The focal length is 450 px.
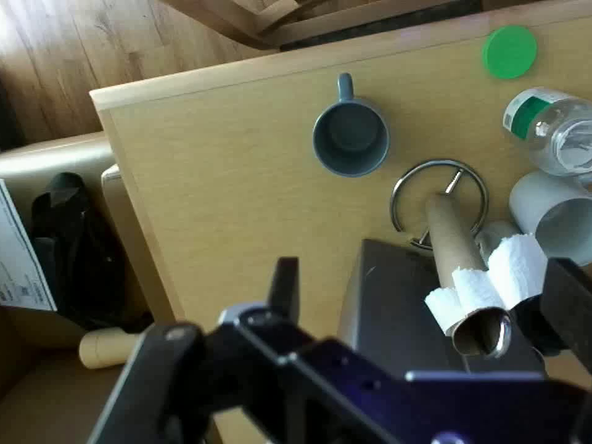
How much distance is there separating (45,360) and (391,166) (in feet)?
3.97

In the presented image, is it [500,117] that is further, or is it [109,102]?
[109,102]

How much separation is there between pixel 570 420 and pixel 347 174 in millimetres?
472

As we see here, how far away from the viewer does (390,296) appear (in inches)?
20.40

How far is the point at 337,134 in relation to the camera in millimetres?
600

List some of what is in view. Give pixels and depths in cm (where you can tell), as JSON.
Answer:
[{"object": "clear bottle", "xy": [560, 130]}, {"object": "pale mug", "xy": [566, 215], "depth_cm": 52.8}]

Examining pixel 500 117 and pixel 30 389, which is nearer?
pixel 500 117

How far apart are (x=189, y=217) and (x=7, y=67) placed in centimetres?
124.4

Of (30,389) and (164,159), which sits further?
(30,389)

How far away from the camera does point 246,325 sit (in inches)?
4.47

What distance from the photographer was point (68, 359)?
4.367 feet

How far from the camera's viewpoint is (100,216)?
1.06 metres

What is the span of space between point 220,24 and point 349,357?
66.4cm

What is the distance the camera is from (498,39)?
1.727 feet

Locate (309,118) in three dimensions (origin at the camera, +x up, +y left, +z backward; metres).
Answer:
(0.139, -0.018, -0.607)

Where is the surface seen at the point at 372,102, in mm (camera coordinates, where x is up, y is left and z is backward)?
(158, -100, -588)

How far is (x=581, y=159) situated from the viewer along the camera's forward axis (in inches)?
18.23

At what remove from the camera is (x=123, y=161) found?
2.207ft
